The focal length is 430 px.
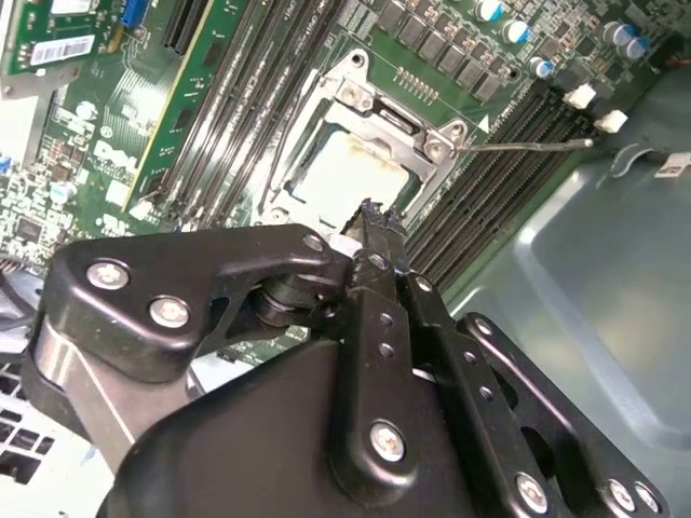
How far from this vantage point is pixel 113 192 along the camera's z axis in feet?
0.700

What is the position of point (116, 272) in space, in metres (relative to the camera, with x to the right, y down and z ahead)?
(-0.038, 0.003, 0.071)

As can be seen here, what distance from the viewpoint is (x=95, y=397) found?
6.4 cm

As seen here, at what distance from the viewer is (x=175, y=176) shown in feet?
0.672

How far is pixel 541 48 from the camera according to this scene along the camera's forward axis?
0.180 m

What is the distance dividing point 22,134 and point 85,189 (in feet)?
0.119

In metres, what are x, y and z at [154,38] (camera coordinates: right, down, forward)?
(-0.079, -0.092, 0.178)

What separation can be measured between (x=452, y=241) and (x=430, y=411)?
0.520ft

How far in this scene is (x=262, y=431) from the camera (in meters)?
0.062

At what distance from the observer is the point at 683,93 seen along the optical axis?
6.95 inches

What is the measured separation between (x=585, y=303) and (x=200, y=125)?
0.183 meters

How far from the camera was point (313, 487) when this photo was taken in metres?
0.058

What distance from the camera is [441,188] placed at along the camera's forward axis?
8.46 inches

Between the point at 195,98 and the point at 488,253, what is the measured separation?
0.165 meters

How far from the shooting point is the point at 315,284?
0.353 ft

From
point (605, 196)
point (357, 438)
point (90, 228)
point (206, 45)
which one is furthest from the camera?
point (90, 228)

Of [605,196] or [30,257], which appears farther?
[30,257]

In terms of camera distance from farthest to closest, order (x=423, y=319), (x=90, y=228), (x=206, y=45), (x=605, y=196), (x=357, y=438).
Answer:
(x=90, y=228) → (x=605, y=196) → (x=206, y=45) → (x=423, y=319) → (x=357, y=438)

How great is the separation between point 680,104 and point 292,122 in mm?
164

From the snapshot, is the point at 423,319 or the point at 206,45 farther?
the point at 206,45

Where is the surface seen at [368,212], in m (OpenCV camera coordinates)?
(0.009, -0.017, 0.161)

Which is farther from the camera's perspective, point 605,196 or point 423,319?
point 605,196

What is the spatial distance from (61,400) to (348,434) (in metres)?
0.052
